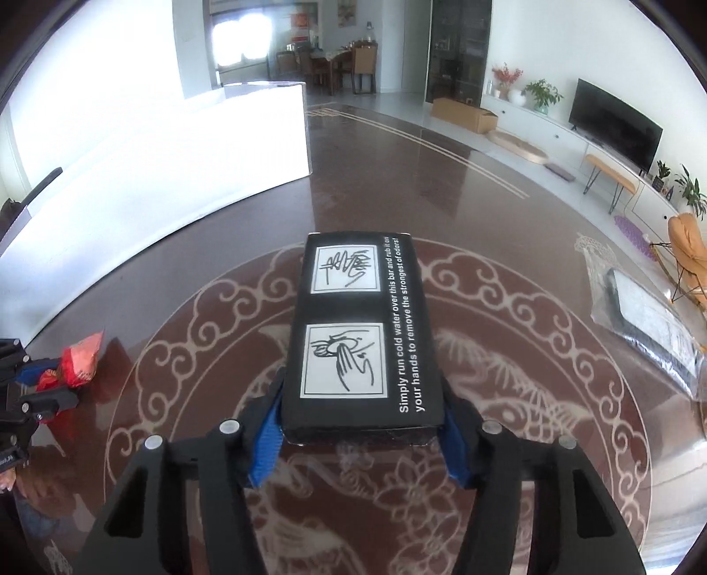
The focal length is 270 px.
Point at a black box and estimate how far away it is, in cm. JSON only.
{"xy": [359, 327], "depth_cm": 10.5}
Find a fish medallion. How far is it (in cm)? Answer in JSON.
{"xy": [508, 398], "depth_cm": 11.9}
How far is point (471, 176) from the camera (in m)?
0.27
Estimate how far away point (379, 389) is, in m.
0.09
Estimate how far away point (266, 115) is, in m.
0.18
